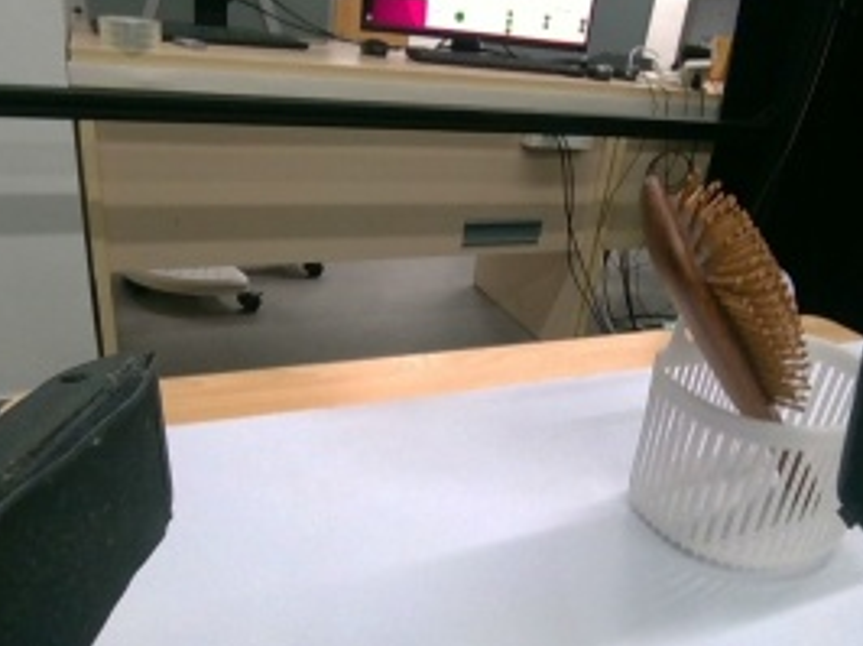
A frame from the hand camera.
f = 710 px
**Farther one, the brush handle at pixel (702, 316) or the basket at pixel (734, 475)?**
the basket

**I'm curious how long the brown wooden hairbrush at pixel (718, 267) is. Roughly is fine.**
110 millimeters

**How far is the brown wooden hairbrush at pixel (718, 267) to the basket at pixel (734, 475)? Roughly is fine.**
116 millimeters

